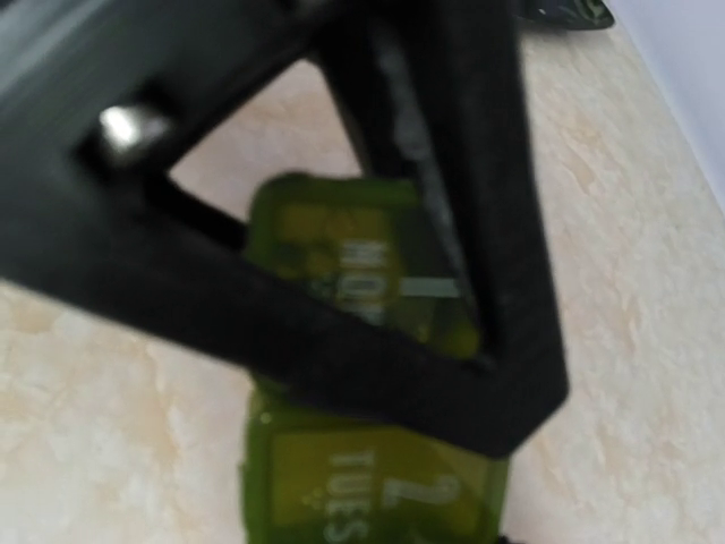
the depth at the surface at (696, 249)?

446 millimeters

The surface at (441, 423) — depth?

71 millimeters

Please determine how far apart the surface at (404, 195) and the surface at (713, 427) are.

409 millimeters

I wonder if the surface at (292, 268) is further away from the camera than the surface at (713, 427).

no

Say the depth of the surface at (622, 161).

445 millimeters

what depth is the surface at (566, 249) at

372 millimeters

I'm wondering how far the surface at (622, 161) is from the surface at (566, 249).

131 millimeters

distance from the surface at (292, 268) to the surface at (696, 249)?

477 millimeters

